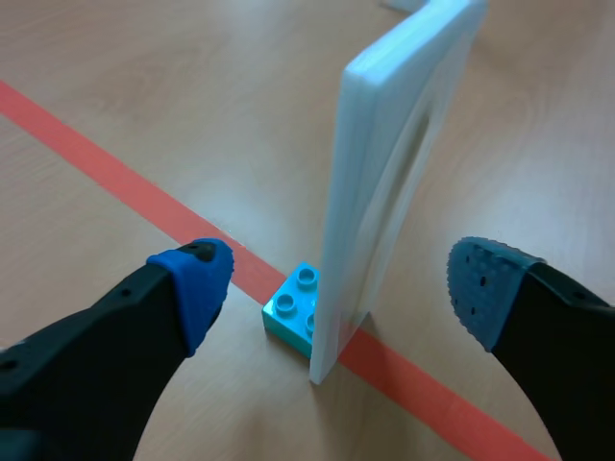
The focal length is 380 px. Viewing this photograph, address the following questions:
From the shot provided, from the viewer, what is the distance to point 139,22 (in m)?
0.326

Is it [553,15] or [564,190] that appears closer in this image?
[564,190]

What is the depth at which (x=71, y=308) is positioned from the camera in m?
0.179

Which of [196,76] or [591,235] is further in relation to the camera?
[196,76]

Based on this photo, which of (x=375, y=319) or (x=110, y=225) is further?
(x=110, y=225)

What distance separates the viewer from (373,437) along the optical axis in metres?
0.156

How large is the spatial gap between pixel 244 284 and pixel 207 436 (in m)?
0.070

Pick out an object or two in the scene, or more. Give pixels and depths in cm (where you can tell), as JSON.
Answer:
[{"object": "turquoise studded brick", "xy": [293, 309], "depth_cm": 16.2}, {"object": "leaf card", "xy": [384, 173]}]

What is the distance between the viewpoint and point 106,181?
0.224 meters

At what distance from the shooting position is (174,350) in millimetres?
100

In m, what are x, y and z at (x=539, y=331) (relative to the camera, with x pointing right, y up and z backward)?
(0.054, -0.022, -0.089)

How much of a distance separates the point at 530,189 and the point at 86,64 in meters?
0.334

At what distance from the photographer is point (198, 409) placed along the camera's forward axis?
15.8 cm

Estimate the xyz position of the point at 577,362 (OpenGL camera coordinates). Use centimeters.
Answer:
(5.6, -2.6, -7.9)

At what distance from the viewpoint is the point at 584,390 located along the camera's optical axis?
0.078m

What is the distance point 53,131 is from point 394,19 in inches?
11.98

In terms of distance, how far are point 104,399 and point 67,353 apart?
0.016 m

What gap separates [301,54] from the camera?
1.025 ft
